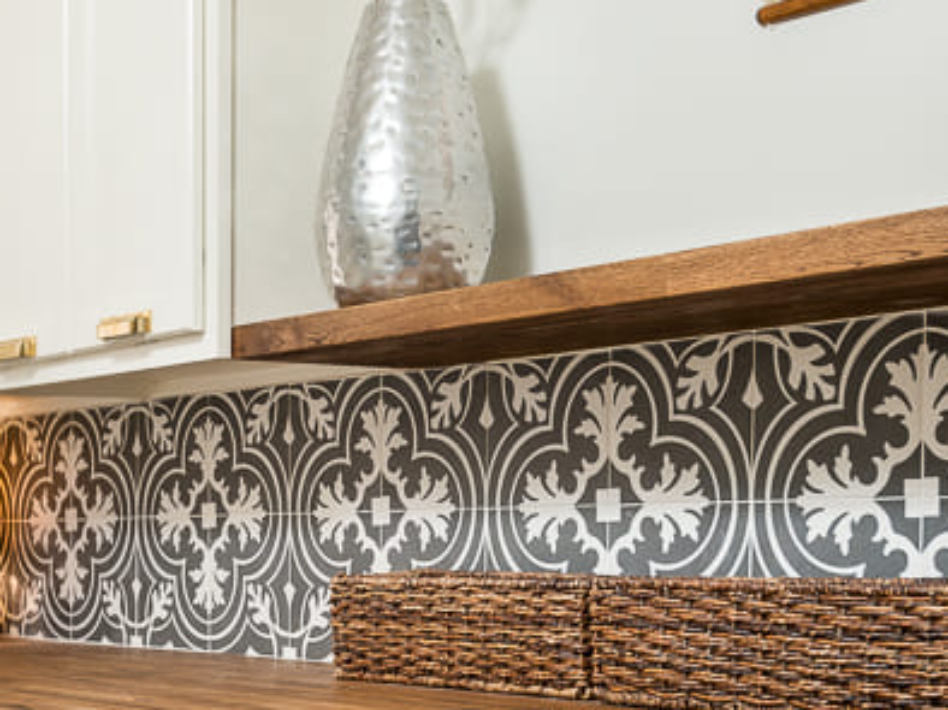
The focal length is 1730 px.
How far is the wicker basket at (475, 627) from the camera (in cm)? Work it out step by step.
Edges: (330, 627), (587, 637)
True size ≈ 27.4 cm
Size in the image = √((587 − 330)² + (637 − 627)²) = 257 px
Depth = focal length × true size ÷ size in the image = 1730 × 27.4 ÷ 257 = 184.4 cm
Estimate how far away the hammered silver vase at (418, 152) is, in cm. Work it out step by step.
Edges: (382, 0), (414, 297)
True size ≈ 33.5 cm
Size in the image = √((414 − 382)² + (297 − 0)²) = 299 px
Depth = focal length × true size ÷ size in the image = 1730 × 33.5 ÷ 299 = 193.8 cm
